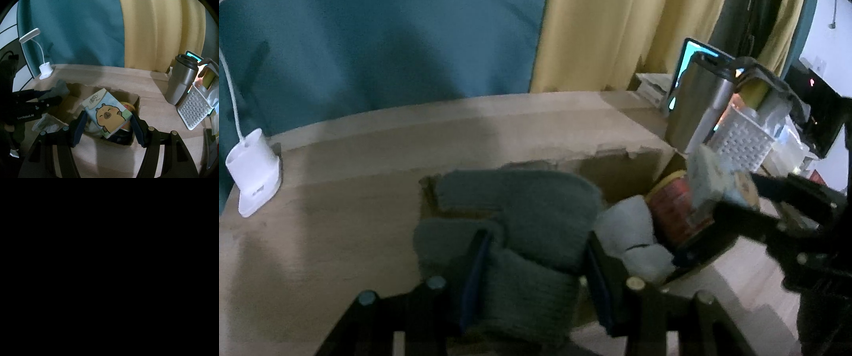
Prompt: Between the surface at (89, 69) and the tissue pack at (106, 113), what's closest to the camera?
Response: the tissue pack at (106, 113)

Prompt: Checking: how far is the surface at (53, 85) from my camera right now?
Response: 374 mm

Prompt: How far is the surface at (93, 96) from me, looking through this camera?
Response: 126 mm

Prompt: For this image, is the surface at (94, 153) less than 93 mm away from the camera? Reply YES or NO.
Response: NO

